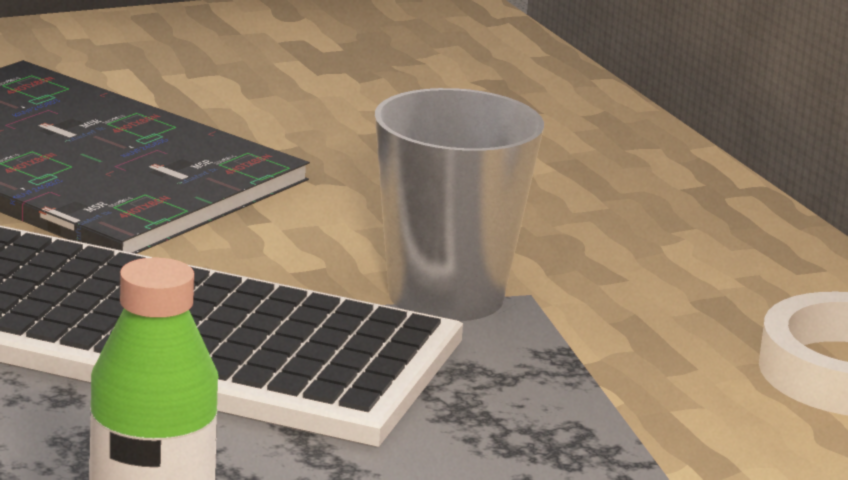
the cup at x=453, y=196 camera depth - 1.34 metres
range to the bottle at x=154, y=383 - 1.04 metres
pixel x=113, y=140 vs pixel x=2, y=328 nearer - pixel x=2, y=328
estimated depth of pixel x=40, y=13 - 1.79 metres
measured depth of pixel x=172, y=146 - 1.55 metres
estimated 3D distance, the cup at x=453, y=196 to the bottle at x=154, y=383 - 0.33 metres
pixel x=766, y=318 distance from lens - 1.35 metres
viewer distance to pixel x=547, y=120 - 1.66 metres
